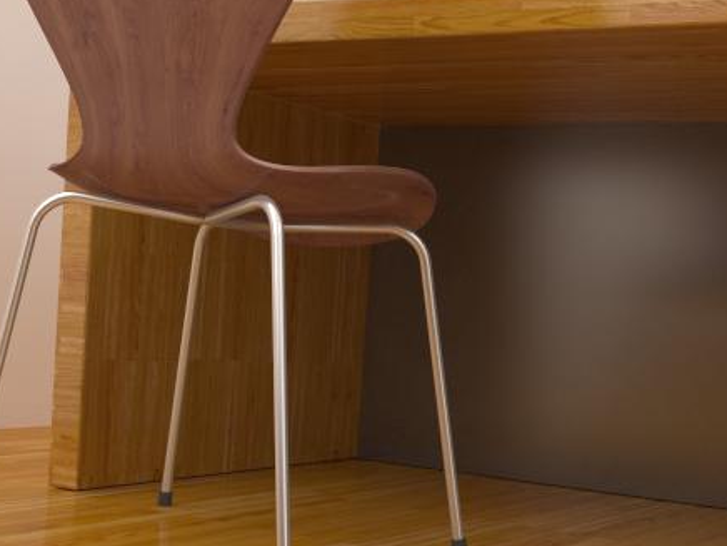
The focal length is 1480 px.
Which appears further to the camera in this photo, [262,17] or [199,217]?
[199,217]

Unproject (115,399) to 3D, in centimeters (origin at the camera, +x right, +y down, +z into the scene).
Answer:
(-33, 17, 193)

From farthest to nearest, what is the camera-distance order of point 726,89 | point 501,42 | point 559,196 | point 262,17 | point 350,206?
point 559,196
point 726,89
point 501,42
point 350,206
point 262,17

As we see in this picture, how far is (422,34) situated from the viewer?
1648mm

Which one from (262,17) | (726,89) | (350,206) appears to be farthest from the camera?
(726,89)

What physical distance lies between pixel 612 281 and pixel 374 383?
17.4 inches

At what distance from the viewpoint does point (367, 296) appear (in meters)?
2.50

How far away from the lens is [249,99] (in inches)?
85.3

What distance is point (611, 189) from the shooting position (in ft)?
7.55

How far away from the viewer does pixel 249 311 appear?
219cm

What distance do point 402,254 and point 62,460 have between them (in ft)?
2.60

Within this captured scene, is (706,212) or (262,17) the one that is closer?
(262,17)

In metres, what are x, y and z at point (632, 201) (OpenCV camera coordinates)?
(0.40, -0.10, 2.28)

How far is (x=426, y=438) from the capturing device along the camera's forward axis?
2432mm

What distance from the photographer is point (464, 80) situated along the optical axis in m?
1.95

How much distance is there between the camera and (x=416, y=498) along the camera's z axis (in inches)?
80.8

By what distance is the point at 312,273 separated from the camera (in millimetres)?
2341

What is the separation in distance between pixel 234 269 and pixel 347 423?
0.43 m

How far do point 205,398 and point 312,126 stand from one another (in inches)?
18.9

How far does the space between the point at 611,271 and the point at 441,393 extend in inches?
29.8

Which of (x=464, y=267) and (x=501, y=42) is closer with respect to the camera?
(x=501, y=42)

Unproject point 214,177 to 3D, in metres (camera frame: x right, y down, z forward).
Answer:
(-0.14, -0.09, 1.41)

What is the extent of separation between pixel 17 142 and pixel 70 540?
121cm
